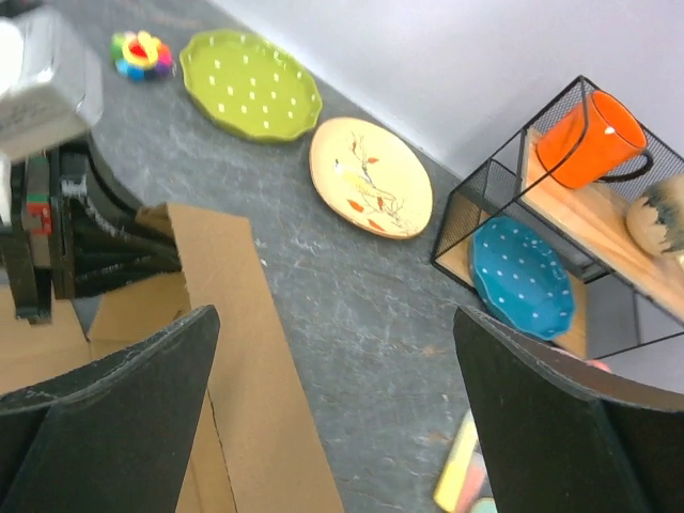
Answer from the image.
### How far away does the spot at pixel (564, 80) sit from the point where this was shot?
58 cm

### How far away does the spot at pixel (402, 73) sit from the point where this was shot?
65 cm

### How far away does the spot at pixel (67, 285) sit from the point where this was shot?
23 cm

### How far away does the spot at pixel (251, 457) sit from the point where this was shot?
20 cm

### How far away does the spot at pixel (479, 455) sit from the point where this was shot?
47 cm

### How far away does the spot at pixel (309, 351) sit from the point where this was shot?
44 cm

